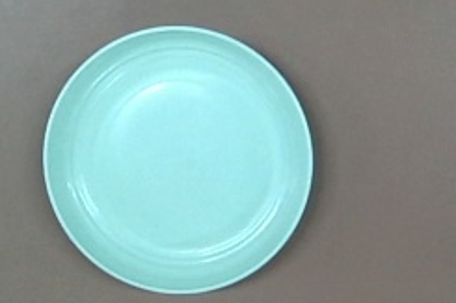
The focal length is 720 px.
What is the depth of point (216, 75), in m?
0.539
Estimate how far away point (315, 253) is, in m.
0.559
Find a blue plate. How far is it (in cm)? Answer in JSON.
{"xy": [175, 157], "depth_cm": 54.8}
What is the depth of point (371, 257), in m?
0.559
